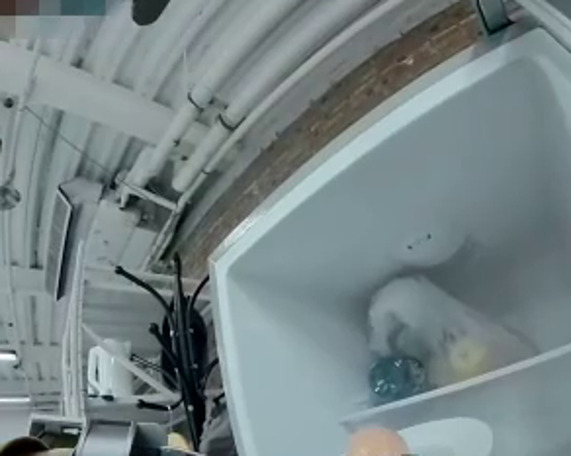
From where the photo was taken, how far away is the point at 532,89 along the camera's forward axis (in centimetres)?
19.9

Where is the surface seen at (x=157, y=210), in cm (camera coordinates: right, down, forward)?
(-79.6, -13.0, 197.1)

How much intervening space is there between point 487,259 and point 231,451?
670 mm

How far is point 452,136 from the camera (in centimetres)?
25.6

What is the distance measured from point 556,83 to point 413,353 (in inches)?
17.33

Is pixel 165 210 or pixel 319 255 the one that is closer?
pixel 319 255

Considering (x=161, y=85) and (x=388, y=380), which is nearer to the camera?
(x=388, y=380)

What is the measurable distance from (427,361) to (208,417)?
20.91 inches

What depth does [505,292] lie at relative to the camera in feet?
1.491

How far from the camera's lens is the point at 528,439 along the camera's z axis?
31.3 cm

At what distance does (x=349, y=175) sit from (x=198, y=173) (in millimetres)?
1455

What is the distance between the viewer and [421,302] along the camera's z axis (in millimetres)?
406

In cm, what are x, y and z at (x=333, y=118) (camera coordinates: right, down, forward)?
(17.8, -46.0, 127.2)

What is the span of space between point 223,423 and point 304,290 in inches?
15.19

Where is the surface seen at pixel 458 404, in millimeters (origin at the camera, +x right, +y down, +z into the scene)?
(329, 343, 443)

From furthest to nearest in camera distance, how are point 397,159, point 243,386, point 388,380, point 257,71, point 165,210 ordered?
point 165,210 → point 257,71 → point 388,380 → point 243,386 → point 397,159

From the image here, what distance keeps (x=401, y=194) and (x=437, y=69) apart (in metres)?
0.133

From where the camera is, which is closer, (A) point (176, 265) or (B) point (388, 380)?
(B) point (388, 380)

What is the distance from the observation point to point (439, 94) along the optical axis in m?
0.235

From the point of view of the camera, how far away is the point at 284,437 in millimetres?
309

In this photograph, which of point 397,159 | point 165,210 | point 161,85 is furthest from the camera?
point 165,210

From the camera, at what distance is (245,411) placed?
309 mm

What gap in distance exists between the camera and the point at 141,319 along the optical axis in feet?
4.683
